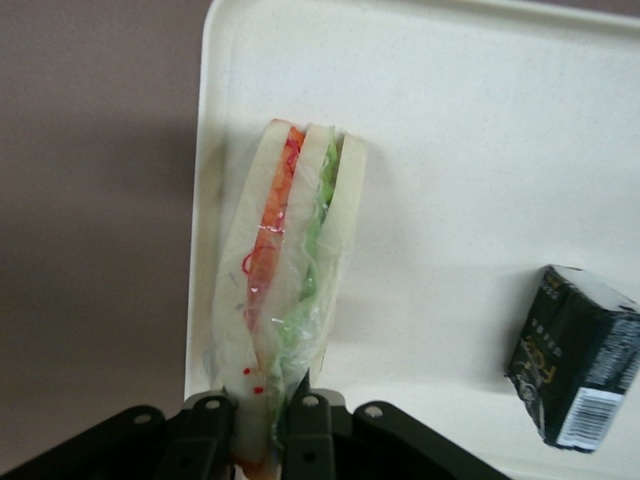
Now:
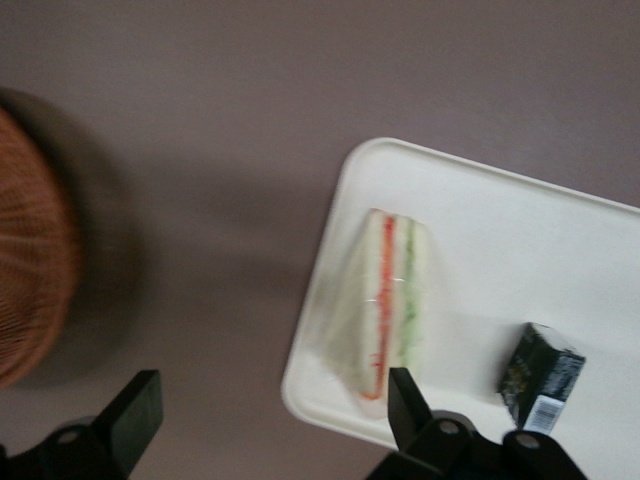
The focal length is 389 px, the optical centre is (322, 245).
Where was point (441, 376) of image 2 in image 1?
[419, 362]
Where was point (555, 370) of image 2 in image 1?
[607, 345]
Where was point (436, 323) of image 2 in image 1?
[402, 285]
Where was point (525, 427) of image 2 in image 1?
[559, 438]
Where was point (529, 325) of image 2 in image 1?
[550, 270]
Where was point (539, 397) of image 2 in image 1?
[581, 391]
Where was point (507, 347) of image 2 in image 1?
[516, 308]
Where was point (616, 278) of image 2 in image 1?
out of view
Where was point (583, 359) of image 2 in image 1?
out of view
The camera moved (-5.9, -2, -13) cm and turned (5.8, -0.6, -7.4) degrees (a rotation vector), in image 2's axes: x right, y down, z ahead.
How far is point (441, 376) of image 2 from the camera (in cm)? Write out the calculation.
Match in image 1: (419, 362)
Lens distortion: small
Corrected for the turn = (419, 362) rotated by (-5.8, 0.6, 7.4) degrees = (408, 419)
Parallax in y = 419 - 376 = 43 px
Pixels from centre = 419 - 245 = 174 px
Depth = (focal length · move down - pixels from centre · move ahead) / parallax = (389 · (-2) - 174 · (-13)) / 43 = (-778 - (-2262)) / 43 = 1484 / 43 = 34.5 cm
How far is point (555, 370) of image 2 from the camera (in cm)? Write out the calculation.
Match in image 1: (607, 345)
Lens distortion: small
Corrected for the turn = (607, 345) rotated by (-5.8, 0.6, 7.4) degrees = (606, 428)
Parallax in y = 428 - 370 = 58 px
Pixels from centre = 428 - 245 = 183 px
Depth = (focal length · move down - pixels from centre · move ahead) / parallax = (389 · (-2) - 183 · (-13)) / 58 = (-778 - (-2379)) / 58 = 1601 / 58 = 27.6 cm
